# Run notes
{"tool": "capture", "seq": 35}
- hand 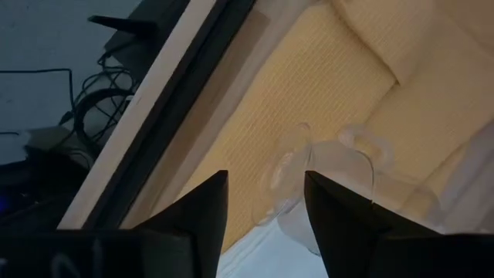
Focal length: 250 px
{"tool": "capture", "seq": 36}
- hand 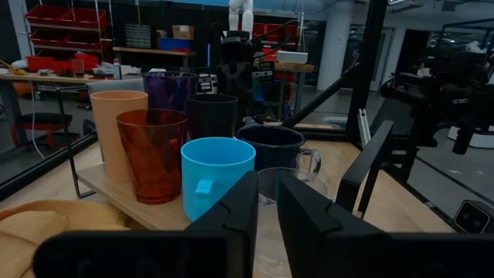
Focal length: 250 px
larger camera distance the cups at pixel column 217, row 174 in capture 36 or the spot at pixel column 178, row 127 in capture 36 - The spot at pixel column 178, row 127 in capture 36
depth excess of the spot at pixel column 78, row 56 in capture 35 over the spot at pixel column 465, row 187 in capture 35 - 76.2 centimetres
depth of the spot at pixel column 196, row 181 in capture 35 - 17.7 centimetres
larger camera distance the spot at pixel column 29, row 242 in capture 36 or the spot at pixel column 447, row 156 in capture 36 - The spot at pixel column 447, row 156 in capture 36
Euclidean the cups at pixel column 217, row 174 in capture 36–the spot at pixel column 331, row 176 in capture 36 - 36.7 centimetres
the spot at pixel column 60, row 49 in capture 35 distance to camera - 95.8 centimetres
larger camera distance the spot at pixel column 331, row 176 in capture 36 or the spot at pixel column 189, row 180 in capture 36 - The spot at pixel column 331, row 176 in capture 36
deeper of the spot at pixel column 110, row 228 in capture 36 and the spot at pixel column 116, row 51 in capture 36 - The spot at pixel column 116, row 51 in capture 36
